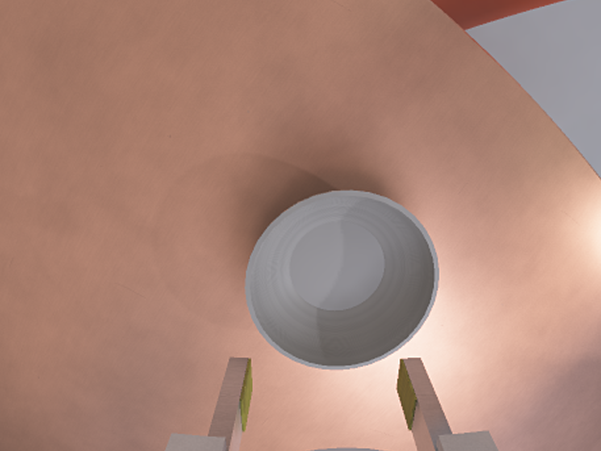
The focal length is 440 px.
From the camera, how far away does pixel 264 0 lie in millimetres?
238

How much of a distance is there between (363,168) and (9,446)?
0.42m

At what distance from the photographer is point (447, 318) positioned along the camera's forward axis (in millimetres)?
305

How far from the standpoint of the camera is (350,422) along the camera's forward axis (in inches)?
12.89

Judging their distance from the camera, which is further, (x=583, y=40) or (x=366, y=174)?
(x=583, y=40)

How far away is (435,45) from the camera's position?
25.0 centimetres

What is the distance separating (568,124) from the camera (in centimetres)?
100.0

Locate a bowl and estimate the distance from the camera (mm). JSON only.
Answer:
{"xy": [342, 280], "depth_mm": 287}

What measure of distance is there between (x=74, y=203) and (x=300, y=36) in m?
0.18

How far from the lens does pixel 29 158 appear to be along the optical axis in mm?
255

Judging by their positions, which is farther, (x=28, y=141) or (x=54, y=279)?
(x=54, y=279)

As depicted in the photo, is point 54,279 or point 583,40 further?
point 583,40

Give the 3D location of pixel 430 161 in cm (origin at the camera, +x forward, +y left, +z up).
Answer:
(27.1, -8.4, 4.2)

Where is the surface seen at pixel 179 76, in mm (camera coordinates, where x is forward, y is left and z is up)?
(248, 74, 90)

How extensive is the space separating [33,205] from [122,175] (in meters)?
0.07

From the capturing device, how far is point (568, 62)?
95.2cm

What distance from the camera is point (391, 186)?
0.28 m

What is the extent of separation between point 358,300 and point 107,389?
21.0 centimetres
